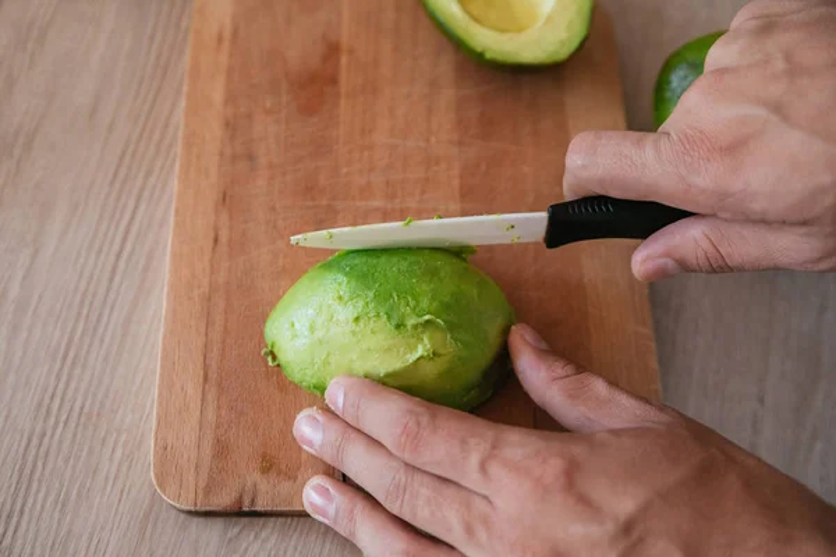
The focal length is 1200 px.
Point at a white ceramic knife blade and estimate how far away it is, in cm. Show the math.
Location: (432, 231)
Edges: (290, 240), (546, 226)
Size in pixels = √((546 − 290)² + (240 − 226)²) = 256 px
Actual size ≈ 10.5 cm
Depth = focal length × actual size ÷ size in pixels = 1200 × 10.5 ÷ 256 = 49.2 cm
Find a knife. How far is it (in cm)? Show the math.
Location: (507, 227)
Edges: (290, 241), (691, 213)
Size in pixels = √((691 − 290)² + (241 − 213)²) = 402 px
Actual size ≈ 16.3 cm
Depth = focal length × actual size ÷ size in pixels = 1200 × 16.3 ÷ 402 = 48.7 cm
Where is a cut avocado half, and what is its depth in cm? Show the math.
Location: (395, 326)
Edges: (269, 318), (506, 332)
Size in pixels = √((506 − 269)² + (332 − 318)²) = 237 px
Actual size ≈ 9.4 cm
Depth = focal length × actual size ÷ size in pixels = 1200 × 9.4 ÷ 237 = 47.6 cm
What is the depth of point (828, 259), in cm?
45.8
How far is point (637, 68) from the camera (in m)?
0.611
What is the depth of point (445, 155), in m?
0.551
